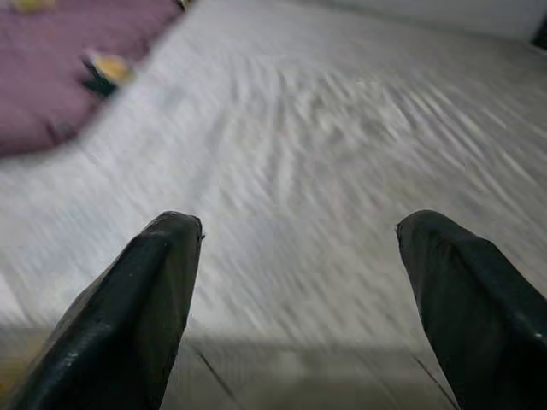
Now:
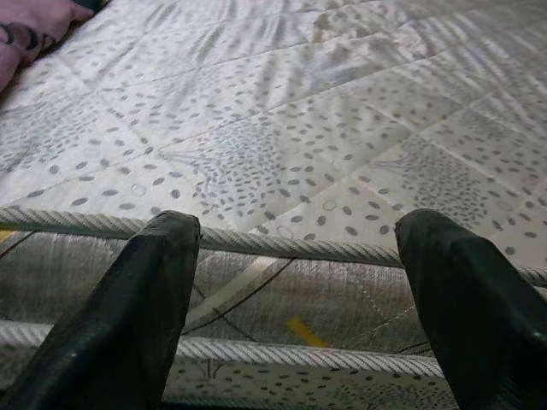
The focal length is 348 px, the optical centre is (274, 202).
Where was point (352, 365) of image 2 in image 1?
out of view
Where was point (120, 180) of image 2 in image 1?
hidden
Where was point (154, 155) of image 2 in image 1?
hidden
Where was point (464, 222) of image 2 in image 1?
hidden
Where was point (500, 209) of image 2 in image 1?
hidden
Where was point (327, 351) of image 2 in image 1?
out of view
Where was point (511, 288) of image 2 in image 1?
on the gripper
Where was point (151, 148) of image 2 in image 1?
hidden
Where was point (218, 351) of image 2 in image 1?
out of view
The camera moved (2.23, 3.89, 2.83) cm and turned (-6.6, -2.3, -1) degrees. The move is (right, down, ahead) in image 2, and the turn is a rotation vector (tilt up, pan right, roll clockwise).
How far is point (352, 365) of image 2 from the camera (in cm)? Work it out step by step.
In image 1: out of view, so can't triangulate
Estimated depth ≈ 21.6 cm
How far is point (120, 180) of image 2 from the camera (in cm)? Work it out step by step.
In image 1: hidden, so can't triangulate
Estimated depth ≈ 21.9 cm
